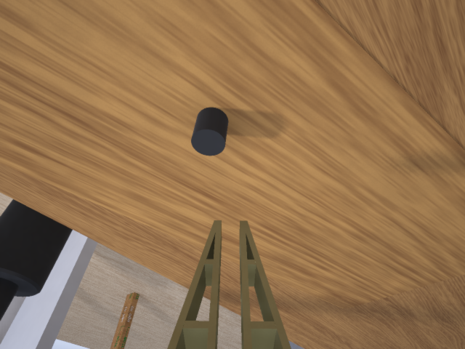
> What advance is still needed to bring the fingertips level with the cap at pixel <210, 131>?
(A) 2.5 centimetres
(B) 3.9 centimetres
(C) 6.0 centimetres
B
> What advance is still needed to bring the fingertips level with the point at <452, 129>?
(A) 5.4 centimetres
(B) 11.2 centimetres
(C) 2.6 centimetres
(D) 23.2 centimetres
A
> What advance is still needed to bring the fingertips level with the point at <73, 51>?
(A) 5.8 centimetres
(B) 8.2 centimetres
A
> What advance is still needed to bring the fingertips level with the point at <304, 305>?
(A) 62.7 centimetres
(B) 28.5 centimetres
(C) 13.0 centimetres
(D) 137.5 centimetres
C
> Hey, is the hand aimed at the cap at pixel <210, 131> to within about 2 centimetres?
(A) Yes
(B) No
B
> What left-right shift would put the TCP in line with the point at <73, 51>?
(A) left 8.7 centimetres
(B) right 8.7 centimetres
A
